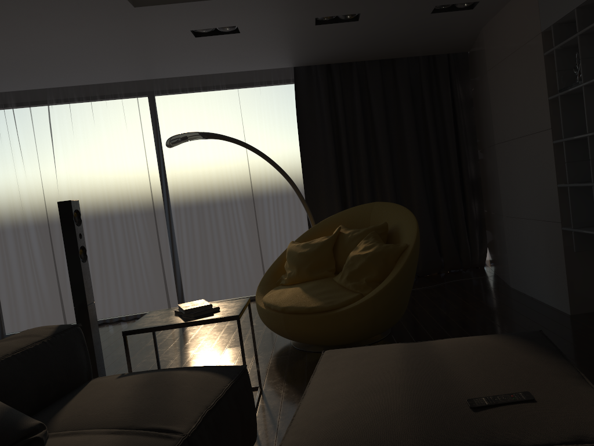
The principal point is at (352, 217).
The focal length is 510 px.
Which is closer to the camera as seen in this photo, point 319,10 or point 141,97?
point 319,10

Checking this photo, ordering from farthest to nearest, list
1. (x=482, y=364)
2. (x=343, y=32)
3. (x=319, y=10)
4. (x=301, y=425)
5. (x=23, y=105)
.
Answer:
1. (x=23, y=105)
2. (x=343, y=32)
3. (x=319, y=10)
4. (x=482, y=364)
5. (x=301, y=425)

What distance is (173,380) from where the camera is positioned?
216 cm

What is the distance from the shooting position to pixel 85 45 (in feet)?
13.0

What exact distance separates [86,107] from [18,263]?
1.83 m

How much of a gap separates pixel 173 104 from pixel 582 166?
4.31 m

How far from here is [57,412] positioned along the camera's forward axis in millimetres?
1974

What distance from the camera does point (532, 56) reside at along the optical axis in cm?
390

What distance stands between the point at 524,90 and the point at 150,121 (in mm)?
3947

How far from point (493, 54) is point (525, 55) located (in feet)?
2.22

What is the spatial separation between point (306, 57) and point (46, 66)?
2.30m

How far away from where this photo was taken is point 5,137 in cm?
542

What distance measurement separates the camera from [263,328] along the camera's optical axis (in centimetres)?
459

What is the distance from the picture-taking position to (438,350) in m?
2.10

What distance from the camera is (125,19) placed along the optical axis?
3.54 m

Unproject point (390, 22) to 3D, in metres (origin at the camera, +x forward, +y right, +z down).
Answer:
(4.34, 0.32, -1.66)

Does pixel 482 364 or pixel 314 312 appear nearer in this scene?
pixel 482 364

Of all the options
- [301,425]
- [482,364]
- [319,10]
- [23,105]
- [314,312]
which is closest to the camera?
[301,425]

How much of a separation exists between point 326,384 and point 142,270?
4.37 meters

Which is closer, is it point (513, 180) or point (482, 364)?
point (482, 364)

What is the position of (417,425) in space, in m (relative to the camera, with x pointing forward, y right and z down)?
(1.53, 0.19, 0.62)

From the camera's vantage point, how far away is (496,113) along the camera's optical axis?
4763 mm

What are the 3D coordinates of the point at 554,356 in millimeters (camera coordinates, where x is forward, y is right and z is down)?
(1992, 787, 542)
